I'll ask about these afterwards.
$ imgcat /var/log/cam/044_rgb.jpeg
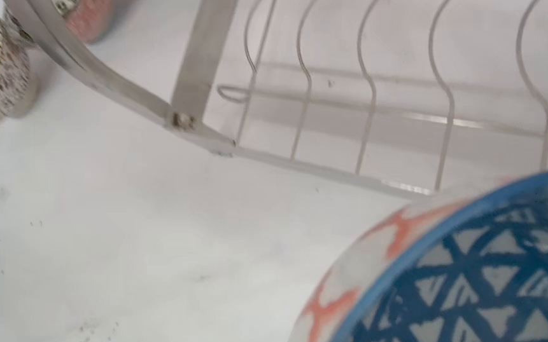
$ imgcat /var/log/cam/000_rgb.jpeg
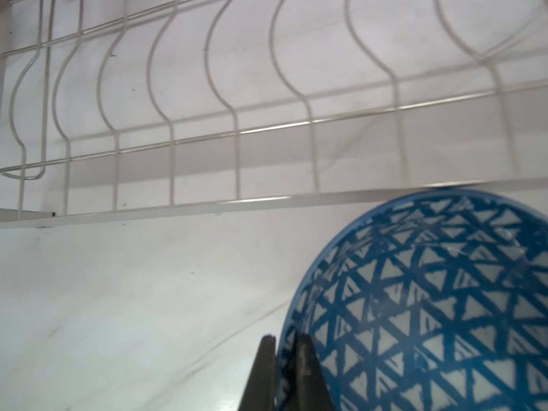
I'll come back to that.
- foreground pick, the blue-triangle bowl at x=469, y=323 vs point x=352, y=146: The blue-triangle bowl at x=469, y=323
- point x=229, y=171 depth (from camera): 17.8 centimeters
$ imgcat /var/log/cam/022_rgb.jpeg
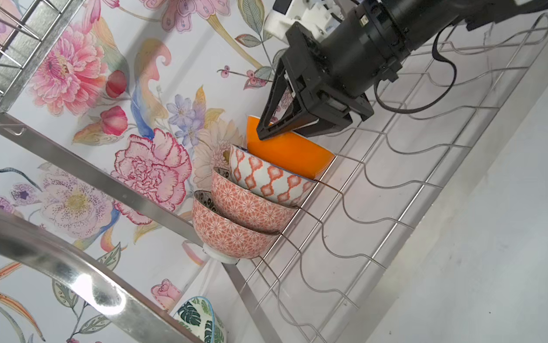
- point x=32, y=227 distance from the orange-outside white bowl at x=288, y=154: 21.7 centimeters
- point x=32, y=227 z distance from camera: 16.6 centimeters
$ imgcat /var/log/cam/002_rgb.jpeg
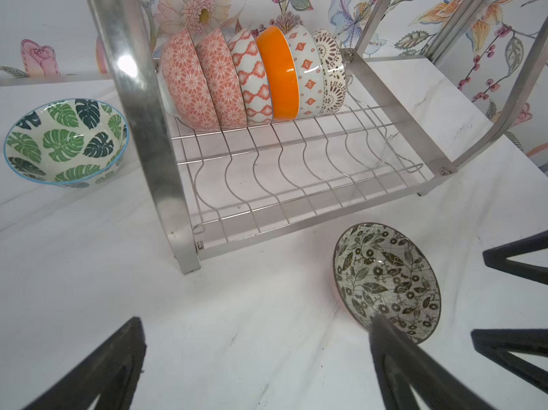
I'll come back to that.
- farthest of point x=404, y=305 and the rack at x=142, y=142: Point x=404, y=305
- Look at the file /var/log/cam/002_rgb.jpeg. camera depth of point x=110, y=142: 30.0 centimeters
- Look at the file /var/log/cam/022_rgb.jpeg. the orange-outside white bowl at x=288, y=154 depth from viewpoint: 31.0 centimeters
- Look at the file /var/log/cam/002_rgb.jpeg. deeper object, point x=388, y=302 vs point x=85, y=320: Point x=388, y=302
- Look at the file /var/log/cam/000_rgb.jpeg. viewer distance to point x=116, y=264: 20.3 centimeters
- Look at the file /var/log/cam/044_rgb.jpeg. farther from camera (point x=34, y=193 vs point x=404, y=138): Point x=34, y=193
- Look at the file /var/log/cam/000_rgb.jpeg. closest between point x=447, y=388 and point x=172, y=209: Point x=447, y=388
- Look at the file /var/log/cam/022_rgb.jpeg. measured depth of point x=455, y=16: 20.8 centimeters
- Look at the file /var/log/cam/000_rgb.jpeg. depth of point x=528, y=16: 12.8 centimeters
